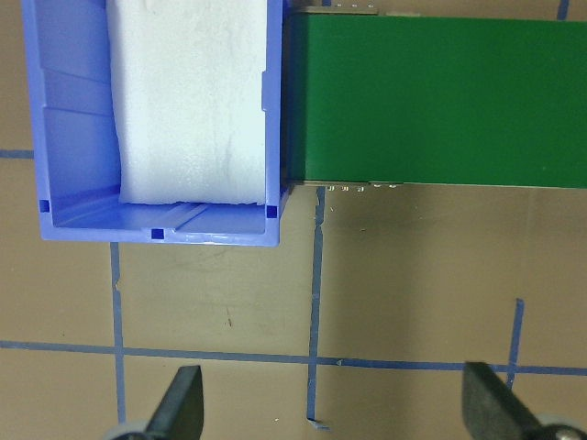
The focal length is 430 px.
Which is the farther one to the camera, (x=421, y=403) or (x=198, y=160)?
(x=421, y=403)

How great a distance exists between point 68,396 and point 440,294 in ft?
1.591

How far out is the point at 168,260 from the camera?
505mm

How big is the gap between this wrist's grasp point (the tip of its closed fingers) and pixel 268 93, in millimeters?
232

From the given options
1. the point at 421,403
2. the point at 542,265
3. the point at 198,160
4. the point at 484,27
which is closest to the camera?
the point at 484,27

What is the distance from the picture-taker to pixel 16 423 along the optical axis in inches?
21.85

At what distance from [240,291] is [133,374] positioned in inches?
7.02

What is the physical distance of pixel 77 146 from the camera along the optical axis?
38.9cm

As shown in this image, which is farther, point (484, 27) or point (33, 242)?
point (33, 242)

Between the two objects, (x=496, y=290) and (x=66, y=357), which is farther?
(x=66, y=357)

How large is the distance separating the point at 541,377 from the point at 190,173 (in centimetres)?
48.0

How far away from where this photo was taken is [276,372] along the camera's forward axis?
0.527 meters

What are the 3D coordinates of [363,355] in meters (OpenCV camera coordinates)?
(0.083, 0.163, 0.519)

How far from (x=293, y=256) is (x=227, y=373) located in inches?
6.82

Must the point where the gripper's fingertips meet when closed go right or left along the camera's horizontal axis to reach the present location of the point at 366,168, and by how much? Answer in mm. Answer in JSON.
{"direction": "right", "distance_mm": 54}

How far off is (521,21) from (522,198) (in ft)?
0.625

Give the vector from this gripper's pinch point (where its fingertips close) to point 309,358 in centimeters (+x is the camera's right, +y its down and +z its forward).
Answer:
(0.4, 11.1, 36.2)

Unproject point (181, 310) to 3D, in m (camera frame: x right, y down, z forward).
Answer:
(-0.139, 0.108, 0.517)

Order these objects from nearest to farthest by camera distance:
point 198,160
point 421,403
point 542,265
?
point 198,160 → point 542,265 → point 421,403

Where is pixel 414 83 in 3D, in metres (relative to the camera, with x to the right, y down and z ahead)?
(0.107, -0.125, 0.385)

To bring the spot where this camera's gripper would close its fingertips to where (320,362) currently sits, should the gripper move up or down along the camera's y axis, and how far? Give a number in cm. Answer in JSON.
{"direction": "down", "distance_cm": 11.6}

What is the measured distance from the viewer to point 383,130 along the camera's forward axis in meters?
0.393

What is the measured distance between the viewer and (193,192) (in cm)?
45.3

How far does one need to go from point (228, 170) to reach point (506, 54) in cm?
28.4

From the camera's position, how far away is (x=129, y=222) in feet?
1.282

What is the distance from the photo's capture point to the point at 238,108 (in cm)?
43.4

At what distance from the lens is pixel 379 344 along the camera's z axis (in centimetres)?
51.5
